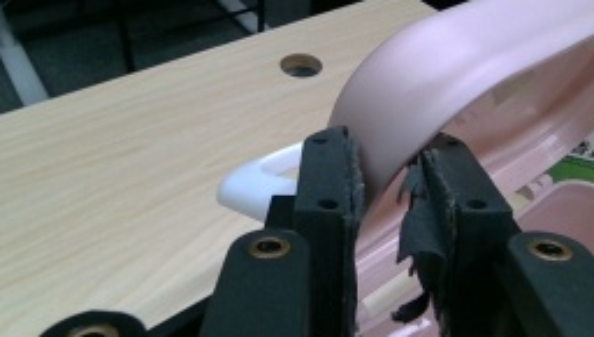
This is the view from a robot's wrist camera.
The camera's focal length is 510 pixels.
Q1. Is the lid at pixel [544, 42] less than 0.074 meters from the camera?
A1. No

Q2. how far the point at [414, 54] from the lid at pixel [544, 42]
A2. 0.028 meters

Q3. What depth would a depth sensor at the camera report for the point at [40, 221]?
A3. 0.417 meters

